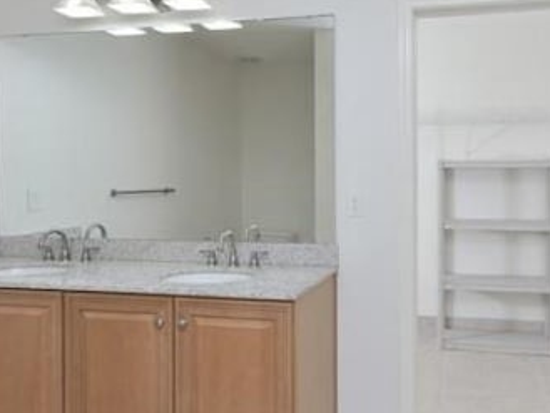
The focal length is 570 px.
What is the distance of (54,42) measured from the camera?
298 centimetres

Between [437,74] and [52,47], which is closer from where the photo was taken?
[52,47]

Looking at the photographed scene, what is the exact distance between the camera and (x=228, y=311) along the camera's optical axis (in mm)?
2027

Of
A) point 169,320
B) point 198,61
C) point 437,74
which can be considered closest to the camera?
point 169,320

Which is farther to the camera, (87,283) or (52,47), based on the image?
(52,47)

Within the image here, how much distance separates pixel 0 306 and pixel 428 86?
3.24m

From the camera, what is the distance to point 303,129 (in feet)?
8.44

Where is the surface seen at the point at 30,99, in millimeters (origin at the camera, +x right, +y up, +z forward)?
(-1196, 542, 3069)

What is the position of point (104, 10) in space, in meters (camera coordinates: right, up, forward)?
(-0.79, 0.93, 2.83)

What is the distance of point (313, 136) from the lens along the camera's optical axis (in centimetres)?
254

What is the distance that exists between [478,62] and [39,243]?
3.21 m

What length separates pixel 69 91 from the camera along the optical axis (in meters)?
3.02

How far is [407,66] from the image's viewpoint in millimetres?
2301

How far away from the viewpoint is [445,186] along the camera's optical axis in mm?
4258

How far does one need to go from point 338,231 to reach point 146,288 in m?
0.81

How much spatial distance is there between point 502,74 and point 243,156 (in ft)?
8.03

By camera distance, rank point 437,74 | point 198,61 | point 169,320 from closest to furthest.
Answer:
point 169,320 → point 198,61 → point 437,74

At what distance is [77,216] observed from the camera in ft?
9.87

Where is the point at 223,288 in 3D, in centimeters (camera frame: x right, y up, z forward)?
(-17, -29, 208)

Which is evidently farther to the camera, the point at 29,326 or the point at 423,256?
the point at 423,256

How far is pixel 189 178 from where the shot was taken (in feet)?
9.31

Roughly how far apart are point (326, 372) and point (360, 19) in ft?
4.90

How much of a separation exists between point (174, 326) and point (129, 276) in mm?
378
